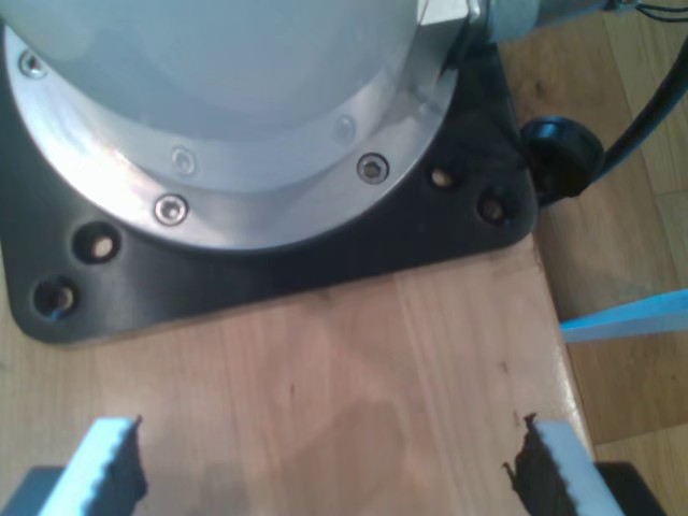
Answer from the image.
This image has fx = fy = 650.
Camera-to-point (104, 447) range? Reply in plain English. The depth is 115 mm.
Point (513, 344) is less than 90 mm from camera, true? Nope.
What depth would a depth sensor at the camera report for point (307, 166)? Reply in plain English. Roughly 129 mm from the viewpoint.
